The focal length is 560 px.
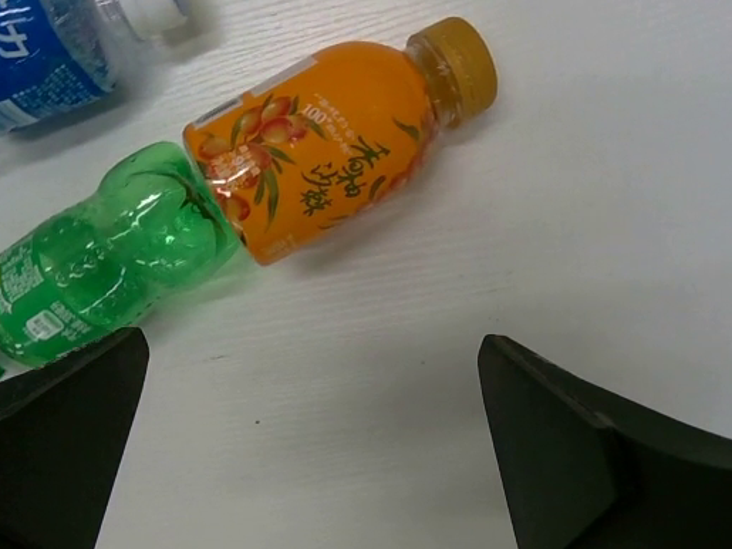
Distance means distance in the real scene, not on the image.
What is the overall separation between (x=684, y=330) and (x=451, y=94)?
154mm

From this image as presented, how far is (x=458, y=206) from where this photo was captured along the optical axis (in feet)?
0.854

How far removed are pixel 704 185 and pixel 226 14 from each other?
22.6cm

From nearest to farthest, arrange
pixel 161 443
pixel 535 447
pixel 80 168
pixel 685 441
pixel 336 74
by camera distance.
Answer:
pixel 685 441 → pixel 535 447 → pixel 336 74 → pixel 80 168 → pixel 161 443

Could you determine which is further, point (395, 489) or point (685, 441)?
point (395, 489)

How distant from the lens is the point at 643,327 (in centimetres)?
26.3

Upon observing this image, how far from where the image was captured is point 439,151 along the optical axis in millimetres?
257

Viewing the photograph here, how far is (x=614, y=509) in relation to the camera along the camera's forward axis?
0.080 m

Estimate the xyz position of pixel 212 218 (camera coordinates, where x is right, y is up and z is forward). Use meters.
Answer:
(-0.063, 0.023, 0.226)

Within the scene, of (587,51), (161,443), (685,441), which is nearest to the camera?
(685,441)

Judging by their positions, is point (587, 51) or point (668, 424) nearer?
point (668, 424)

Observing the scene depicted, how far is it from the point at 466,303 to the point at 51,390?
200mm

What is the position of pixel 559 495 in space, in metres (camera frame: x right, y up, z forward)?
(0.034, -0.039, 0.099)

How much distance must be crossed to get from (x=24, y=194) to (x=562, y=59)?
0.875 ft

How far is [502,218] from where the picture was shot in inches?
10.22

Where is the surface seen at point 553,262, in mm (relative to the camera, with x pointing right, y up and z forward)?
(86, 5, 261)

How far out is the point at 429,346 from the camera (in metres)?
0.273

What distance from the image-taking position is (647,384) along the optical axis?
268mm

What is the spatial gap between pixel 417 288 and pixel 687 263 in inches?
4.77

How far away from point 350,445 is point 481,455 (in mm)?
66

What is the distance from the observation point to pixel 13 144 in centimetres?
27.2

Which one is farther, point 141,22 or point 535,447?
point 141,22

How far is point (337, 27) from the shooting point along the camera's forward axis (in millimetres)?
251
